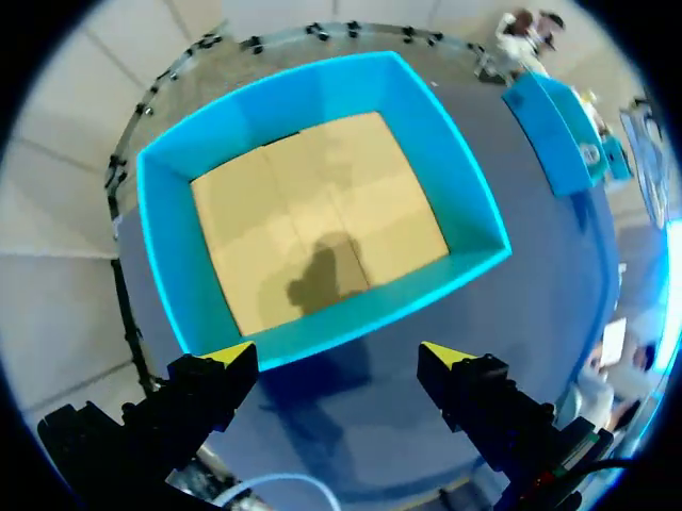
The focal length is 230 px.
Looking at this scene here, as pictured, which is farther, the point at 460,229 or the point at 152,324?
the point at 152,324

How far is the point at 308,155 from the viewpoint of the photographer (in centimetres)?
32.8

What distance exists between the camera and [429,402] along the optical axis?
1.104ft

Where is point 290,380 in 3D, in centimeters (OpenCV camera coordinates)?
(-7.9, 19.4, 32.3)

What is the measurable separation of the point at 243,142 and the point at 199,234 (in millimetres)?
161

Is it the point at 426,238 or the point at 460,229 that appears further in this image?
the point at 426,238

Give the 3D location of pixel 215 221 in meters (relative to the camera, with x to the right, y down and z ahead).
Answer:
(-0.196, -0.062, 0.318)

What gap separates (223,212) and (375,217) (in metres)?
0.239

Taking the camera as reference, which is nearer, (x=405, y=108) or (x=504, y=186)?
(x=405, y=108)

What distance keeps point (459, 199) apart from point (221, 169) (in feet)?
1.201

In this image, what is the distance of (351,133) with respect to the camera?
333mm

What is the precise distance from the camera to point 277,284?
324mm

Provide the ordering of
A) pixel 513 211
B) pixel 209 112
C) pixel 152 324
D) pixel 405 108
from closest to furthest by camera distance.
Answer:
pixel 209 112 < pixel 405 108 < pixel 152 324 < pixel 513 211

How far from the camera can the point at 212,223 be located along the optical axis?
317 mm

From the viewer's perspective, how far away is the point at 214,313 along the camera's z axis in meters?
0.269

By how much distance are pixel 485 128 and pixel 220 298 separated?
24.21 inches

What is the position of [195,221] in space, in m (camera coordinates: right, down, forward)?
(-0.229, -0.062, 0.305)

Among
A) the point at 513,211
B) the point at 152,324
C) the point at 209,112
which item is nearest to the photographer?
the point at 209,112

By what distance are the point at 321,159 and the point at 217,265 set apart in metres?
0.233

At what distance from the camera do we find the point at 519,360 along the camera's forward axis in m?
0.351

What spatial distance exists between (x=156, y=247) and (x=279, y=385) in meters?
0.279

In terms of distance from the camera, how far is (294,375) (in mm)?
324

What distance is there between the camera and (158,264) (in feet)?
0.610
